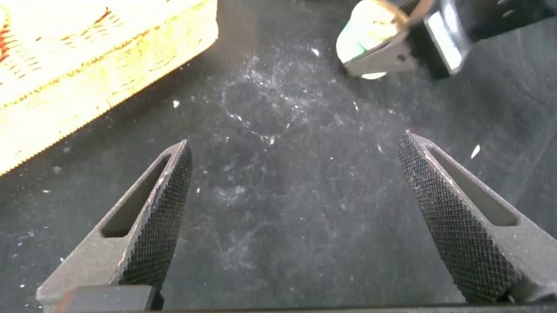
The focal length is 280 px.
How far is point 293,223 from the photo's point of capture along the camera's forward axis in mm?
238

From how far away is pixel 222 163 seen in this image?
24.1 cm

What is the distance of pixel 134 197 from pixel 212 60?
21.5 cm

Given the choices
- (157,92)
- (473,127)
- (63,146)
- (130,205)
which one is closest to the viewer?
(130,205)

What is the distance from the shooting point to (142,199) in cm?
8.4

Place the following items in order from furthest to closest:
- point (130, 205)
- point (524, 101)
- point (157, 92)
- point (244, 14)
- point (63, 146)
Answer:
point (524, 101)
point (244, 14)
point (157, 92)
point (63, 146)
point (130, 205)

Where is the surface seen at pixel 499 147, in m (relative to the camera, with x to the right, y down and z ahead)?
(0.261, -0.009, 0.321)

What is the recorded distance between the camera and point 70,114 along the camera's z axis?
20.5 centimetres

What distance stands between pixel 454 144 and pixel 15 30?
0.43 metres

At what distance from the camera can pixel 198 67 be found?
0.870 feet

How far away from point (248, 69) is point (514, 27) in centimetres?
20.7

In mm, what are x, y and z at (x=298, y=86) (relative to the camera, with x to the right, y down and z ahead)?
(26, -70, 285)

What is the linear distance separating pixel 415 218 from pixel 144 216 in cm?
25.9

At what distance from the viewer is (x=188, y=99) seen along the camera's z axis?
252mm

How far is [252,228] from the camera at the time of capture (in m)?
0.23

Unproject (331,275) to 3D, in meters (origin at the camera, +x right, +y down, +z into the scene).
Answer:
(0.048, 0.099, 0.231)

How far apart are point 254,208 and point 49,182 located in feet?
0.51

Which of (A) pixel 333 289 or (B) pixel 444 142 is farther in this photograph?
(B) pixel 444 142

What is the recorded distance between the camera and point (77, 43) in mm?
236

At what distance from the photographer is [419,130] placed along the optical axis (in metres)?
0.30

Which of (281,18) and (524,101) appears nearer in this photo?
(281,18)

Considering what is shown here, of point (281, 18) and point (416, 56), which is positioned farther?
point (281, 18)

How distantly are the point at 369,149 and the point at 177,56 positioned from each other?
201 millimetres
